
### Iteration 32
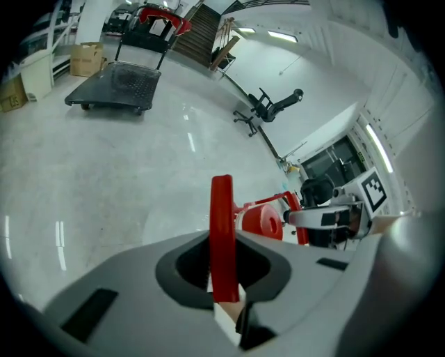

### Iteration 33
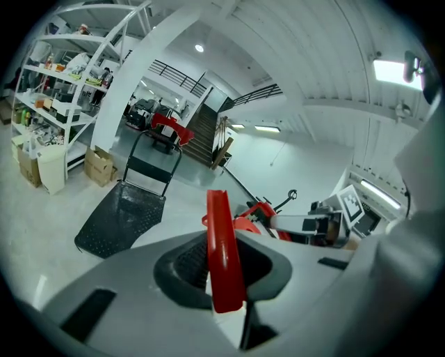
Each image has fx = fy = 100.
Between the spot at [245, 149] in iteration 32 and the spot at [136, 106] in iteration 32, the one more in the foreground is the spot at [136, 106] in iteration 32.

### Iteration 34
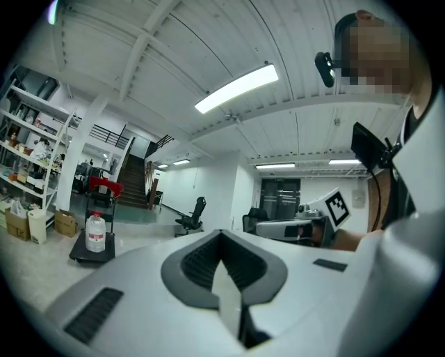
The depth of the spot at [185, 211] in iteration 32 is 57 centimeters.
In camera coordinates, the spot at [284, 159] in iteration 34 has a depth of 303 centimeters.
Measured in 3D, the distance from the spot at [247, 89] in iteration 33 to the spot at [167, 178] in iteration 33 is 756 centimeters.
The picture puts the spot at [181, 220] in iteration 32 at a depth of 52 centimeters.
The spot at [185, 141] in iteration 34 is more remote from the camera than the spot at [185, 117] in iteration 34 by 68 centimeters.
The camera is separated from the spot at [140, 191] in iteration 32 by 46 centimeters.
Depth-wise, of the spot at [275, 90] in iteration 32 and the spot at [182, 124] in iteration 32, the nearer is the spot at [182, 124] in iteration 32.
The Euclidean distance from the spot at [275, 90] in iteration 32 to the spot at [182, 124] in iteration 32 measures 292 centimeters.
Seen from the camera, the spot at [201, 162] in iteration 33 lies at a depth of 353 centimeters.
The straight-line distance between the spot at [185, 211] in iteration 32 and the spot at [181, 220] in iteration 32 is 6 centimeters.
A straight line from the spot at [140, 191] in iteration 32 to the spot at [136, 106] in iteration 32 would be 51 centimeters long.
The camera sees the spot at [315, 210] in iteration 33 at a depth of 17 centimeters.
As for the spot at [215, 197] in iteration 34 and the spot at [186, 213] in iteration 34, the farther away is the spot at [186, 213] in iteration 34.
